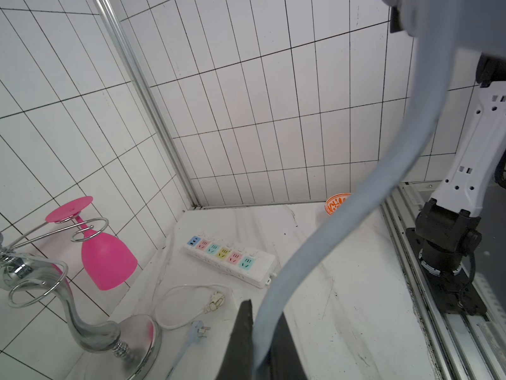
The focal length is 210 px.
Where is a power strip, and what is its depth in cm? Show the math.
Location: (250, 264)
Edges: (223, 270), (235, 243)
Size in pixels = sqrt((235 - 223)**2 + (270 - 243)**2) = 30 px
True size ~ 7.5 cm
Depth = focal length * true size / size in pixels = 210 * 7.5 / 30 = 52.5 cm
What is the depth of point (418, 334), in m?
0.367
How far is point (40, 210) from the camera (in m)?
0.432
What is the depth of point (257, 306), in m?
0.469
